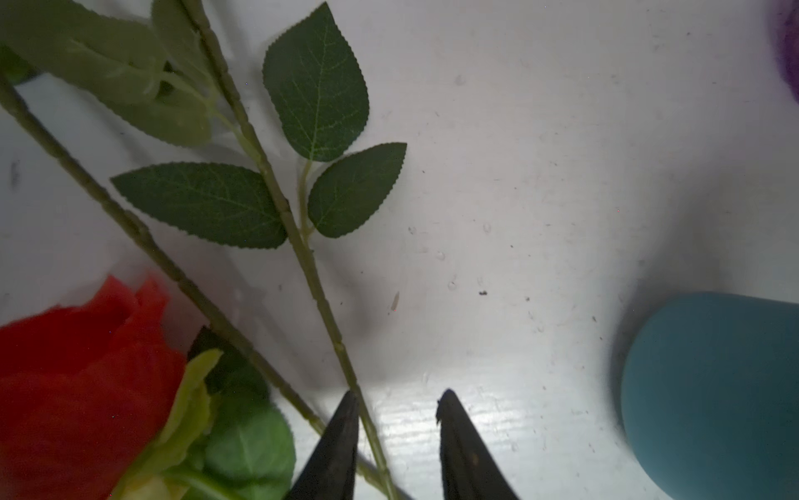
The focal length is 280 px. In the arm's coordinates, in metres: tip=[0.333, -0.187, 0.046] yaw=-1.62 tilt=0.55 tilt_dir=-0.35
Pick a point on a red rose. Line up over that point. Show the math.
Red rose: at (78, 380)
Where the gripper would land: (381, 366)
Gap right in the picture ≈ -0.085 m
Gap up in the picture ≈ 0.017 m (measured in the arm's xy plane; from this camera angle, the point appears below the landing spot)
Picture right, in the arm's axes = (cos(yaw), sin(yaw)) = (cos(-1.62), sin(-1.62)) = (-0.049, -0.999)
Picture up, in the arm's axes = (-sin(yaw), cos(yaw)) = (0.999, -0.049)
Move = gap right * picture right + gap up * picture up = -0.085 * (-0.049, -0.999) + 0.017 * (0.999, -0.049) = (0.021, 0.084) m
Target = tip + move = (0.333, -0.187) + (0.021, 0.084) = (0.354, -0.103) m
Length of the move = sqrt(0.021^2 + 0.084^2) = 0.087 m
Lined up already (within 0.02 m)? 0.087 >= 0.02, so no
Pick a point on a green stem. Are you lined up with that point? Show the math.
Green stem: at (326, 303)
Where the gripper would land: (381, 366)
Gap right in the picture ≈ -0.024 m
Gap up in the picture ≈ 0.029 m
Picture right, in the arm's axes = (cos(yaw), sin(yaw)) = (cos(-1.62), sin(-1.62)) = (-0.049, -0.999)
Picture up, in the arm's axes = (-sin(yaw), cos(yaw)) = (0.999, -0.049)
Move = gap right * picture right + gap up * picture up = -0.024 * (-0.049, -0.999) + 0.029 * (0.999, -0.049) = (0.030, 0.023) m
Target = tip + move = (0.333, -0.187) + (0.030, 0.023) = (0.363, -0.164) m
Length of the move = sqrt(0.030^2 + 0.023^2) = 0.038 m
Lined up (within 0.02 m)? 0.038 >= 0.02, so no
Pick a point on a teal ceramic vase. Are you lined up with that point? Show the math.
Teal ceramic vase: at (713, 390)
Where the gripper would land: (381, 366)
Gap right in the picture ≈ 0.129 m
Gap up in the picture ≈ -0.004 m
Picture right, in the arm's axes = (cos(yaw), sin(yaw)) = (cos(-1.62), sin(-1.62)) = (-0.049, -0.999)
Picture up, in the arm's axes = (-sin(yaw), cos(yaw)) = (0.999, -0.049)
Move = gap right * picture right + gap up * picture up = 0.129 * (-0.049, -0.999) + (-0.004) * (0.999, -0.049) = (-0.010, -0.129) m
Target = tip + move = (0.333, -0.187) + (-0.010, -0.129) = (0.323, -0.316) m
Length of the move = sqrt((-0.010)^2 + (-0.129)^2) = 0.129 m
Lined up (within 0.02 m)? 0.129 >= 0.02, so no
